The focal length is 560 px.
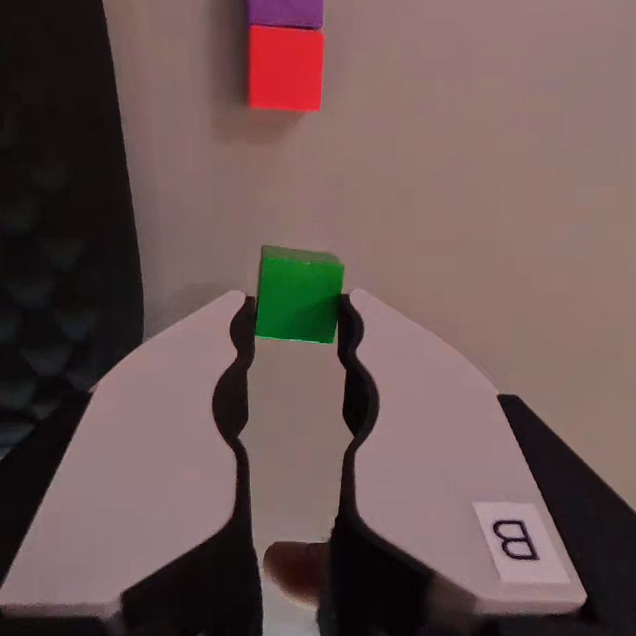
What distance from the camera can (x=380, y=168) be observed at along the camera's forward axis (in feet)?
0.611

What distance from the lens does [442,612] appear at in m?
0.064

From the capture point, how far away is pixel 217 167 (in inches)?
6.99

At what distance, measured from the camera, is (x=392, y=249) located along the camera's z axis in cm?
19.7

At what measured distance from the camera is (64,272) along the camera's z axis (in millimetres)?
161

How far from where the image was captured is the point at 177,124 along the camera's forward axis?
0.171m

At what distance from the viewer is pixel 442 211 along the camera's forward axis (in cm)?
19.5

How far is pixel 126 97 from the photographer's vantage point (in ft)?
0.546
